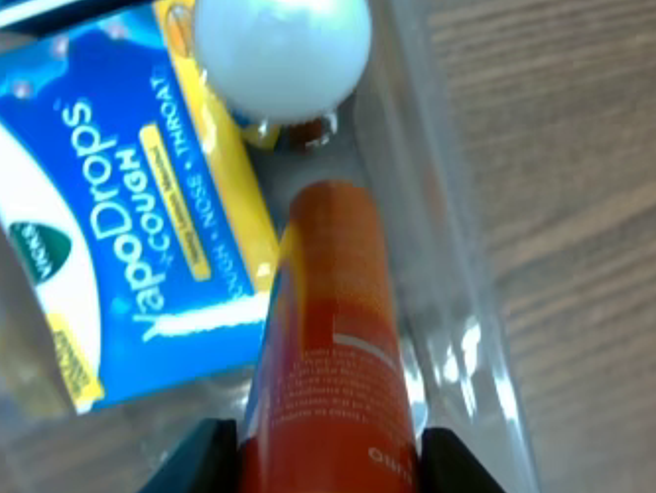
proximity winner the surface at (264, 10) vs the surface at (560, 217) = surface at (264, 10)
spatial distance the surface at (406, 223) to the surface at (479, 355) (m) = 0.061
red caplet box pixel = Not in view.
